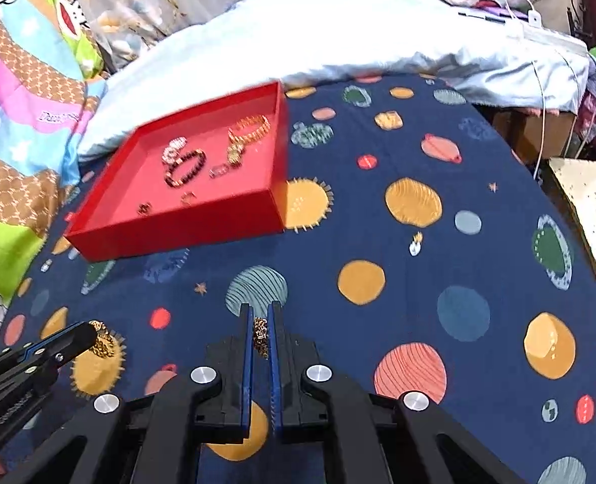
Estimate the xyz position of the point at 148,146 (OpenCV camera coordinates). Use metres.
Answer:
(-0.237, -0.156, 0.445)

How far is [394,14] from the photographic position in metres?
0.620

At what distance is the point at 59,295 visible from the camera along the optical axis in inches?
11.31

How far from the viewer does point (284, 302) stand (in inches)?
8.96

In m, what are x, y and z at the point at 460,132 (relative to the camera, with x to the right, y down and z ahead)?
(0.193, -0.125, 0.312)

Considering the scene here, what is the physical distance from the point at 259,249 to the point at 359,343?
11.6cm

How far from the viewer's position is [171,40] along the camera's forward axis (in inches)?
35.58

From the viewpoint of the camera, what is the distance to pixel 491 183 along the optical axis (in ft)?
0.832

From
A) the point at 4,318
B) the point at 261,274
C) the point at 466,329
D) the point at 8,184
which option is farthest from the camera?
the point at 8,184

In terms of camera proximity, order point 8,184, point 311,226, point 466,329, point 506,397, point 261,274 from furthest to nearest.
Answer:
point 8,184, point 311,226, point 261,274, point 466,329, point 506,397

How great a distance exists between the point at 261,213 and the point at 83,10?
1165mm

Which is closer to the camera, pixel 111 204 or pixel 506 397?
pixel 506 397

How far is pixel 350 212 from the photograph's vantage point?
0.268 meters

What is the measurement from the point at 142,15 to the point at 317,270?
1271 millimetres

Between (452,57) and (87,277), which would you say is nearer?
(87,277)

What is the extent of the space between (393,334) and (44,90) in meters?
0.902

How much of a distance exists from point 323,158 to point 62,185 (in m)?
0.487

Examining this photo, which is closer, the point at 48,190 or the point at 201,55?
the point at 48,190

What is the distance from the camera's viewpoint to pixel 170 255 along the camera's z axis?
28.1cm

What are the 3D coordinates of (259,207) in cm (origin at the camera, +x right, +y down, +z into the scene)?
(-3.0, -2.7, 24.5)

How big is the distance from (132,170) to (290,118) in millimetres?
241

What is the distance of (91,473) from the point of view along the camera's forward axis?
36 mm

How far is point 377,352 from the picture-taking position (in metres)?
0.188
